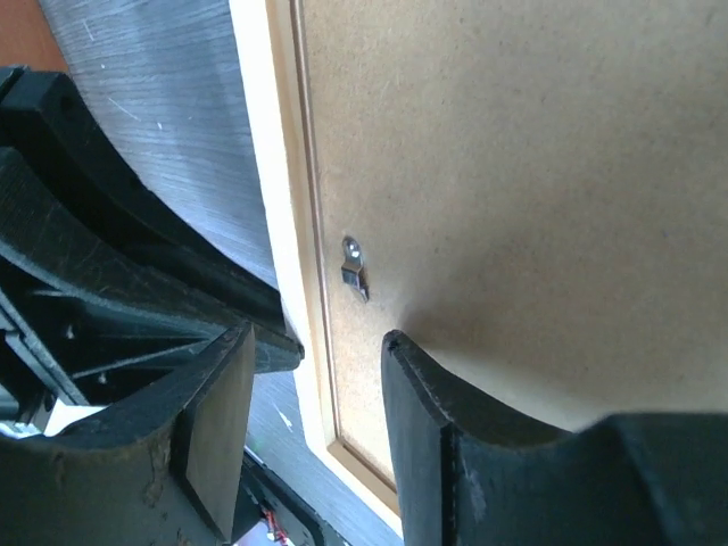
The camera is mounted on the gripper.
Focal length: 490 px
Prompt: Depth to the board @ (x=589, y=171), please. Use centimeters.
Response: It's roughly 9.0 cm from the lens.

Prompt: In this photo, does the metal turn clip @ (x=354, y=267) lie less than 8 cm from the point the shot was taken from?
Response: No.

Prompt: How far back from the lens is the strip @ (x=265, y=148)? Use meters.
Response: It's 0.143 m away.

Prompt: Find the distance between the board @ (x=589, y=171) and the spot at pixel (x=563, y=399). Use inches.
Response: Around 2.2 in, point to point.

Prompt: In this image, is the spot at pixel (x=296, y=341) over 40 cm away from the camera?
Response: No.

